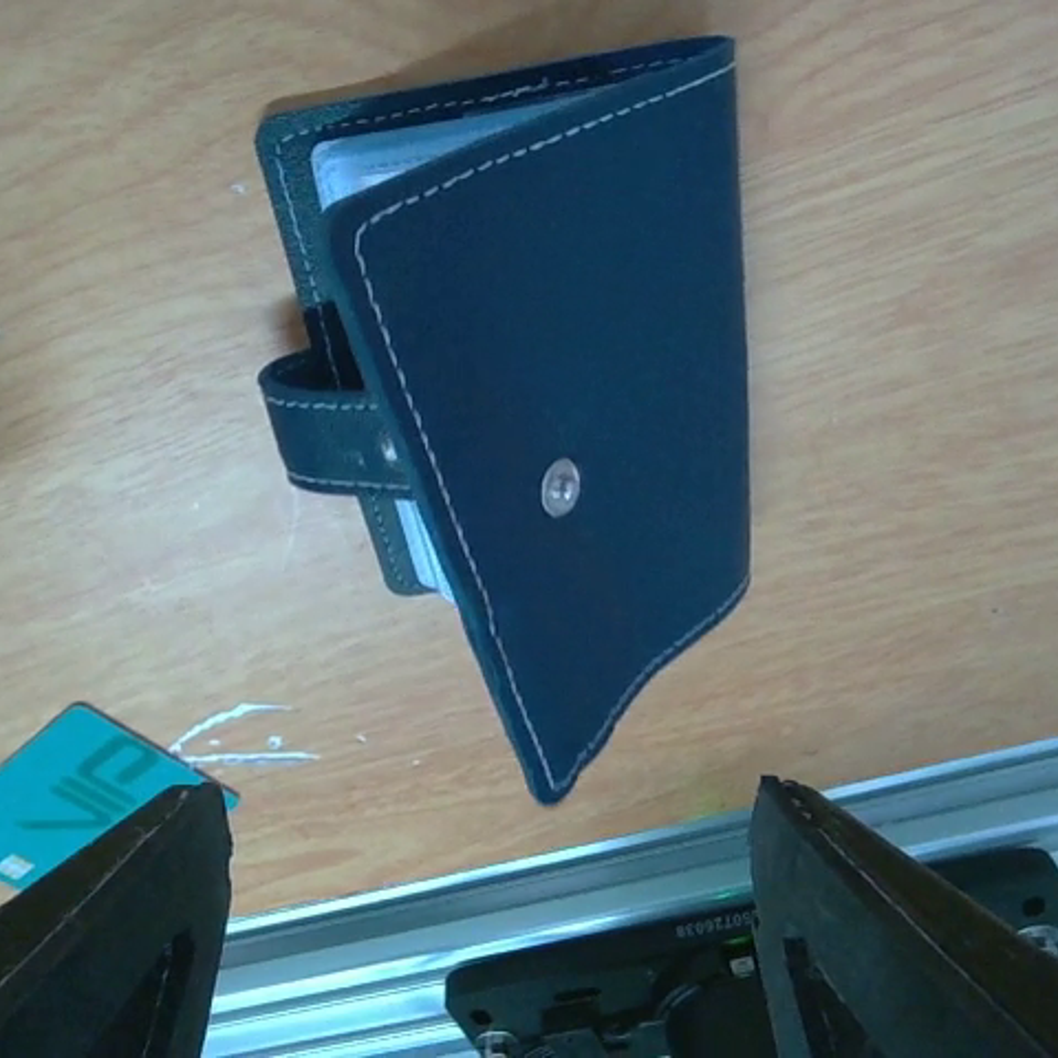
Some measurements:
Which way must the card holder at (516, 243) move to reach the blue credit card at (84, 772), left or right?
left
Is the card holder at (516, 243) narrow enough for the robot's fingers, which open to 7.1 in? True or false?
True.
The direction from the blue credit card at (84, 772) to the card holder at (516, 243) in the image: down or up?
up
Depth from the camera, the card holder at (516, 243) as reference: is the blue credit card at (84, 772) farther or closer?
farther
